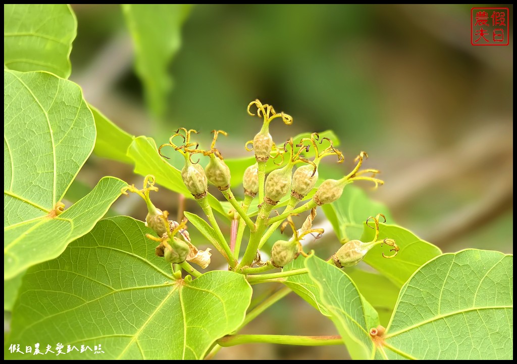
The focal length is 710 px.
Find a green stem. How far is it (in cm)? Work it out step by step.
Location: (281, 340)
Edge pixels: (217, 340), (342, 340)
Size in pixels = 342 - 217 = 125 px
Actual size ~ 3.3 cm
Distance = focal length * actual size / size in pixels = 710 * 3.3 / 125 = 18.7 cm
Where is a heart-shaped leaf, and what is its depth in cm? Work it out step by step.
Location: (124, 299)
Edge pixels: (21, 295), (246, 305)
Size in pixels = sqrt((246 - 21)**2 + (305 - 295)**2) = 225 px
Actual size ~ 5.7 cm
Distance = focal length * actual size / size in pixels = 710 * 5.7 / 225 = 18.0 cm
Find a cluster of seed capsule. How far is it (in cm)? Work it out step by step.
Location: (265, 195)
Edge pixels: (133, 191), (381, 183)
Size in pixels = sqrt((381 - 133)**2 + (191 - 183)**2) = 248 px
Actual size ~ 6.5 cm
Distance = focal length * actual size / size in pixels = 710 * 6.5 / 248 = 18.6 cm
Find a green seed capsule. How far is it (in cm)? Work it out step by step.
Location: (278, 184)
Edge pixels: (267, 202), (289, 164)
Size in pixels = sqrt((289 - 267)**2 + (202 - 164)**2) = 44 px
Actual size ~ 1.2 cm
Distance = focal length * actual size / size in pixels = 710 * 1.2 / 44 = 19.4 cm
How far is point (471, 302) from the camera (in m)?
0.193
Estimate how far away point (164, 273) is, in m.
0.189
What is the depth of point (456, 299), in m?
0.193
